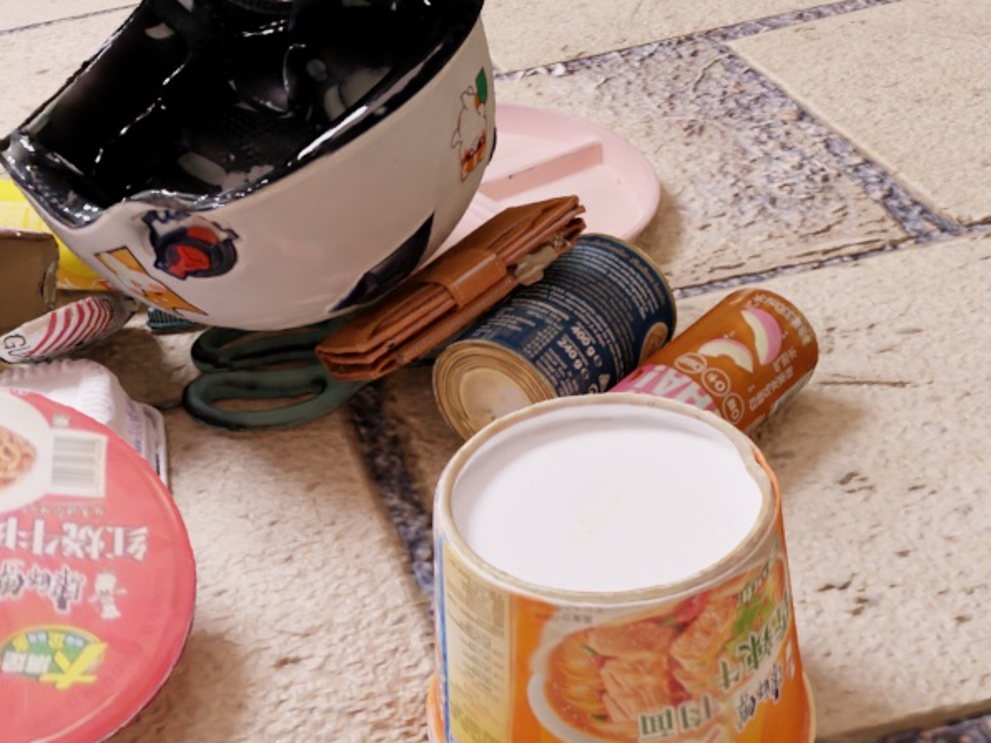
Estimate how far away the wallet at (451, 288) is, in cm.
75.3
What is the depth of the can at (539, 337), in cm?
74.5
